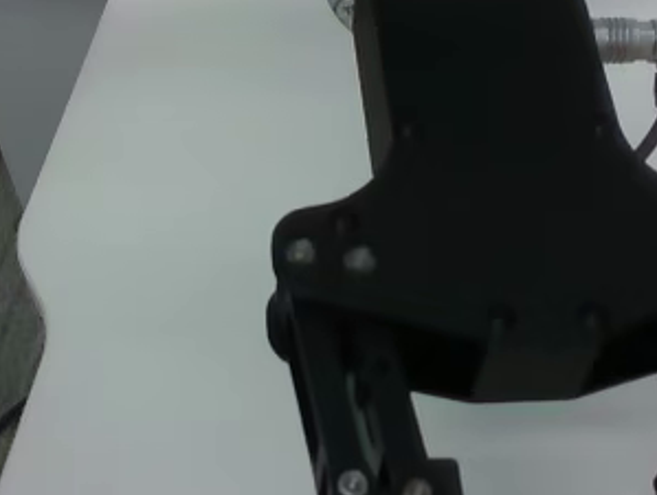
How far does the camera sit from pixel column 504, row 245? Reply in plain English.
The camera depth at pixel column 504, row 245 is 21.7 cm.

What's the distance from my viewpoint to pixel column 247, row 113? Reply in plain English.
The camera sees pixel column 247, row 113 at a depth of 49.1 cm.

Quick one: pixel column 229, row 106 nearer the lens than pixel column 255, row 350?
No.

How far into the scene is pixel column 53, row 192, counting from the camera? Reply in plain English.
Relative to the camera, pixel column 53, row 192 sits at a depth of 46.9 cm.

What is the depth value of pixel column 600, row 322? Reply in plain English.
The z-distance from the camera to pixel column 600, row 322 is 21.2 cm.

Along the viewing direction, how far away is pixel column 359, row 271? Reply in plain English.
Pixel column 359, row 271 lies at roughly 21.4 cm from the camera.

